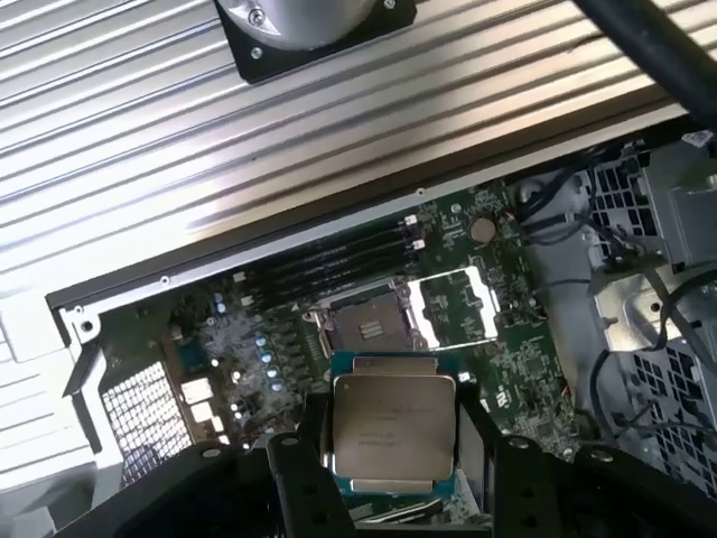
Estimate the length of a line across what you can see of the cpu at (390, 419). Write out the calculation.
Actual size ≈ 4.8 cm
Endpoints: (390, 355), (390, 493)
Size in pixels = 493 - 355 = 138 px
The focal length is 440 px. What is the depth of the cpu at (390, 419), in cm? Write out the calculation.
Depth = focal length × actual size / size in pixels = 440 × 4.8 / 138 = 15.3 cm
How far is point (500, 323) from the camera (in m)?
0.37
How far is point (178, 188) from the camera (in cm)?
39.6
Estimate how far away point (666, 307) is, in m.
0.26
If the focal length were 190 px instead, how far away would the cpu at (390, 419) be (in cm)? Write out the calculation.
Depth = focal length × actual size / size in pixels = 190 × 4.8 / 138 = 6.6 cm
